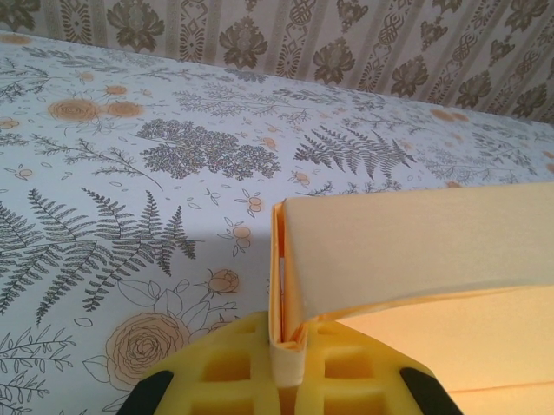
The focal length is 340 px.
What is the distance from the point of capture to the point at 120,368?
0.530ft

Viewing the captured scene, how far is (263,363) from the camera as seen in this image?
0.216 feet

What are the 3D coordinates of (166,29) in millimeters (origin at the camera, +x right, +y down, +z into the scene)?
(-147, -237, 449)

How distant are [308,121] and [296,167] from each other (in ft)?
0.338

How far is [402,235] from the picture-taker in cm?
7.4

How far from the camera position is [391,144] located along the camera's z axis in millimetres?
409

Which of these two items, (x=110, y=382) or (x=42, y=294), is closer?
(x=110, y=382)

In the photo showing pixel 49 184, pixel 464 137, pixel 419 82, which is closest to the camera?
pixel 49 184

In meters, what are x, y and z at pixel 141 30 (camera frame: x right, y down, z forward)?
(-0.179, -0.233, 0.444)

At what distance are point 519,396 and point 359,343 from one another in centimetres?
12.3

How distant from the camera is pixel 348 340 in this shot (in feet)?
0.241

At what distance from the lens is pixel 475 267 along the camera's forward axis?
0.066m

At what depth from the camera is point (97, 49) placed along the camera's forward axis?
1.328 ft

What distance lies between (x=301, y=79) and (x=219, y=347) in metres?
0.516

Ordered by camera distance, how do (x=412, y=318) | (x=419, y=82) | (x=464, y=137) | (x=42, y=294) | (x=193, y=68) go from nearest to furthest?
(x=412, y=318) → (x=42, y=294) → (x=193, y=68) → (x=464, y=137) → (x=419, y=82)

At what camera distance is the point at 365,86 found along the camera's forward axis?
55.9 centimetres

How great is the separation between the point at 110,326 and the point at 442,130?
48.0 centimetres

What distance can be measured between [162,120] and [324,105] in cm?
21.6

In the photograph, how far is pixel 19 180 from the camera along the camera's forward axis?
0.231 meters

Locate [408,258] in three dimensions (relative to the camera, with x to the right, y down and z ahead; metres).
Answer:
(0.027, 0.010, 0.069)

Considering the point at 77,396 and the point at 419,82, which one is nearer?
the point at 77,396

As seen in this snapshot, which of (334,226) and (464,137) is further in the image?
(464,137)

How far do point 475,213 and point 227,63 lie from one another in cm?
48.1
